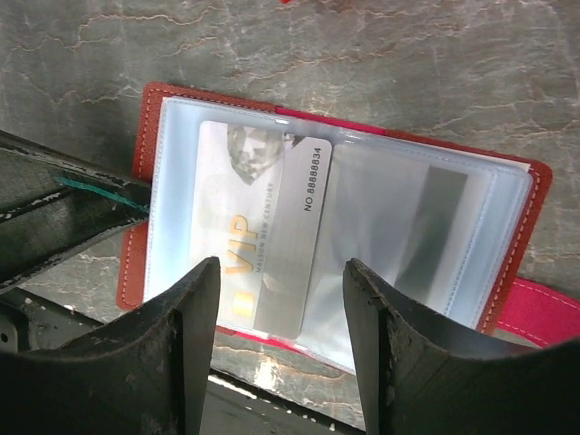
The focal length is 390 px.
Of the spot at x=410, y=70 and the spot at x=233, y=398, which is a longer way from the camera? Reply in plain English.
Answer:
The more distant is the spot at x=233, y=398.
Tell which is farther away: the spot at x=42, y=142 or the spot at x=565, y=313. Reply in plain English.
Answer:
My answer is the spot at x=42, y=142.
The spot at x=403, y=429: less than 0.15 m from camera?
Answer:
yes
From this vantage point, how far off is the spot at x=428, y=10, in metres? Reply in plain English.
Answer:
Looks like 0.136 m.
distance from camera to the spot at x=394, y=16, in metres? Reply in plain English.
Answer:
That's 0.140 m.
Q: distance between the spot at x=565, y=313 and the spot at x=403, y=429, in metres? Reply in plain English.
Answer:
About 0.099 m.
